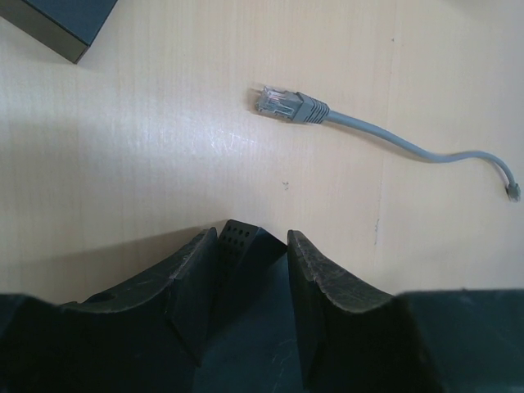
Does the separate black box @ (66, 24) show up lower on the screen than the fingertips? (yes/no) No.
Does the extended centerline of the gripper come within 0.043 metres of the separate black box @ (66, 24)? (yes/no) No.
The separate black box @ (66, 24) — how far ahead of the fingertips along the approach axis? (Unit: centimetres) About 1.1 centimetres.
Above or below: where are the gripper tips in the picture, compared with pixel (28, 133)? Below.
